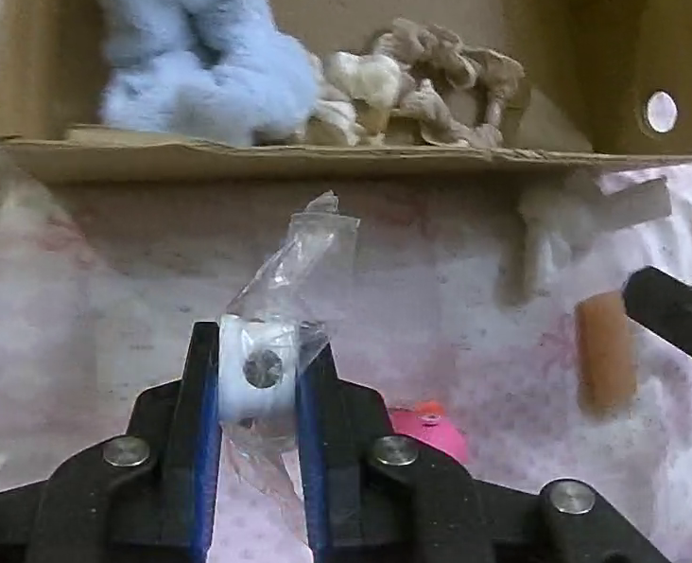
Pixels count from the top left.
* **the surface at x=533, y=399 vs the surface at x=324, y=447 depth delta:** 6.3 in
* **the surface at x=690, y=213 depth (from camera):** 11.6 in
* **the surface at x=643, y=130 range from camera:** 10.7 in
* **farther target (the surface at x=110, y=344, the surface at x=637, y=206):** The surface at x=637, y=206
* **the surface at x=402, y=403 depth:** 8.8 in
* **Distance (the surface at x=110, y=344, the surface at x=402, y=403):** 4.4 in
